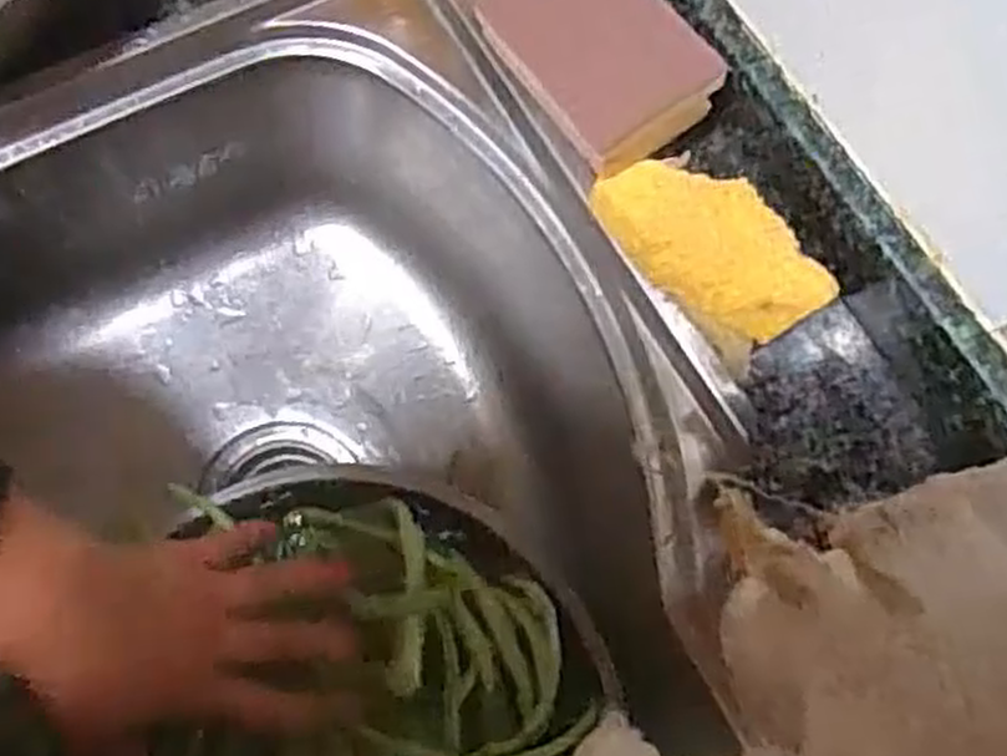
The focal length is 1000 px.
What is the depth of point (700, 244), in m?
0.462
